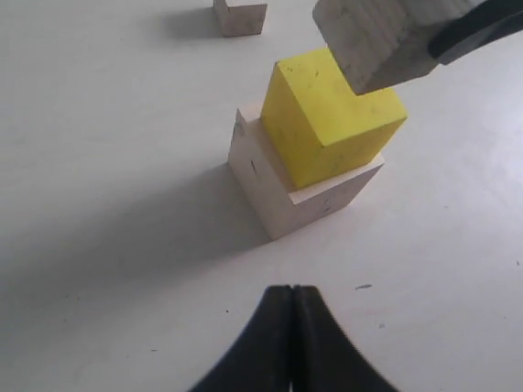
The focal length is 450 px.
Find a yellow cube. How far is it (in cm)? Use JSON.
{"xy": [326, 130], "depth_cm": 24.9}
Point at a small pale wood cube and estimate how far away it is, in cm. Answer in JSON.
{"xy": [241, 17], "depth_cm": 41.8}
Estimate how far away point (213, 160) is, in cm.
38.1
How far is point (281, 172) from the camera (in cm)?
29.7
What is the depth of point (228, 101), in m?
0.41
